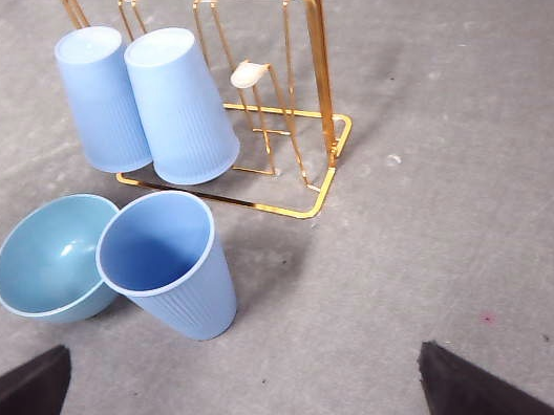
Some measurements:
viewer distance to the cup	0.372 metres
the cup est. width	0.108 metres
